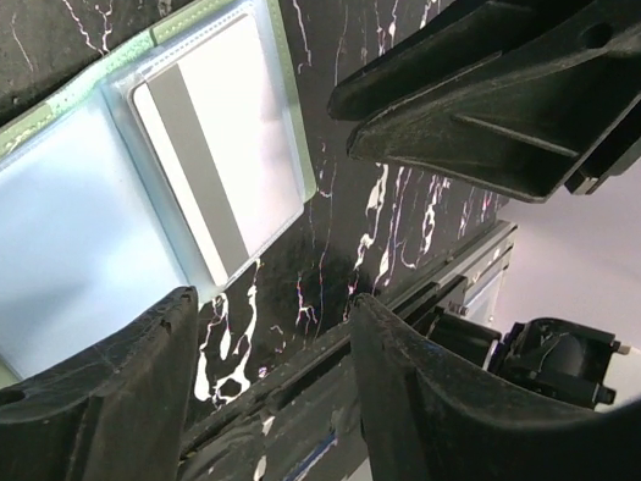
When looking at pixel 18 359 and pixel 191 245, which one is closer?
pixel 18 359

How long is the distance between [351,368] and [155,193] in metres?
0.255

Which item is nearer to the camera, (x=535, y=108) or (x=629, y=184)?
(x=535, y=108)

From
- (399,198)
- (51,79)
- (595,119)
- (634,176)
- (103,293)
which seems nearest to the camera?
(51,79)

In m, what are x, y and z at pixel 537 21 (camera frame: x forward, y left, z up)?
(0.184, -0.073, 0.074)

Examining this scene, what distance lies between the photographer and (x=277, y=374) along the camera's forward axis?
0.956ft

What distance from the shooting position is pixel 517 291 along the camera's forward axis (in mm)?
735

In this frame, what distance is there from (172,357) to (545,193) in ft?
0.508

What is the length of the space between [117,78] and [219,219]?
64 mm

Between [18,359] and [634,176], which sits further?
[634,176]

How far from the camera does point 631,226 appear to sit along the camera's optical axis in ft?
2.075

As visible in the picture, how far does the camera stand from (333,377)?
364mm

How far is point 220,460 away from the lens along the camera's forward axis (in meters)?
0.269

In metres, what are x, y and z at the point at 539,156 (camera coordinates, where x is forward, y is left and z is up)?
(0.201, -0.080, 0.031)

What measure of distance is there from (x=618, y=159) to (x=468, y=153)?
0.169 ft

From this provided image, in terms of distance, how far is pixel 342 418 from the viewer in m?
0.389

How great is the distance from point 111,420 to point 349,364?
1.049ft

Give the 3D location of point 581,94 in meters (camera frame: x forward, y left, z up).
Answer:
(0.182, -0.087, 0.049)

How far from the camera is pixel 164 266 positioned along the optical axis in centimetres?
17.9

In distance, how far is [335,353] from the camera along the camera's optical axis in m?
0.354

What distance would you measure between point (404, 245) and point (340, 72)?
173 millimetres

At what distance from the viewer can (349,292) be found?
33.8 centimetres

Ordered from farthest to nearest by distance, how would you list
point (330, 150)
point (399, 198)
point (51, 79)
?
point (399, 198) > point (330, 150) > point (51, 79)
